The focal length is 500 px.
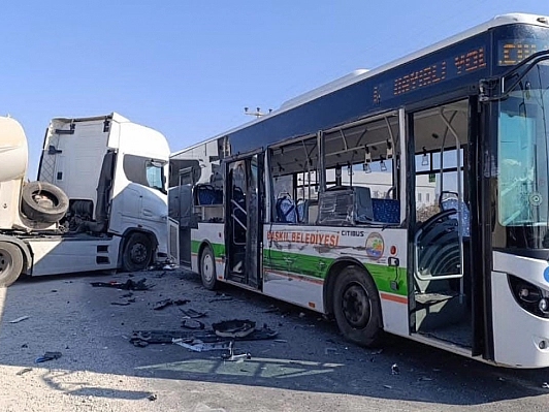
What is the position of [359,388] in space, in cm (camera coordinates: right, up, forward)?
(78, -167, 461)

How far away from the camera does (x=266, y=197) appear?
302 inches

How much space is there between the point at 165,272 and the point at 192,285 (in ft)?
8.76

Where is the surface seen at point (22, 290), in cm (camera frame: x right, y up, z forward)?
(-522, -175, 1017)

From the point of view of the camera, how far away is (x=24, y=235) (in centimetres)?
1122

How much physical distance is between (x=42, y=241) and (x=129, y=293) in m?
3.07

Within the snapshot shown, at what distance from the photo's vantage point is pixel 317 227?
643cm

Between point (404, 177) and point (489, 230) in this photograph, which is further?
point (404, 177)

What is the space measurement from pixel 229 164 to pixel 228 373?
15.3 feet

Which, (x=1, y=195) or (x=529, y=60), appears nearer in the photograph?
(x=529, y=60)

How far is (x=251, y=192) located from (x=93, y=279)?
5835 millimetres

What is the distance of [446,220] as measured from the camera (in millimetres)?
5432

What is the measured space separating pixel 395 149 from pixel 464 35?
1323 mm

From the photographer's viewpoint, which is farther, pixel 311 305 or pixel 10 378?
pixel 311 305

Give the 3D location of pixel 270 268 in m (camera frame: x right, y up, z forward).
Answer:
(-0.06, -0.95, 7.57)

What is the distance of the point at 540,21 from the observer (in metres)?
4.13

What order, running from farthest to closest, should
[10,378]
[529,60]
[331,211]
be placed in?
[331,211]
[10,378]
[529,60]

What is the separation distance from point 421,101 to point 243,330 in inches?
139

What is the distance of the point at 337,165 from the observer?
21.5ft

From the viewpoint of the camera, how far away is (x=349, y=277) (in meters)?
5.89

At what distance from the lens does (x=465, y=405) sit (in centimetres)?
425

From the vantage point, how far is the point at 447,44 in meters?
4.62

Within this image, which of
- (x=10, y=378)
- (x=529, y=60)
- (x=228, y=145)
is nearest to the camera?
(x=529, y=60)
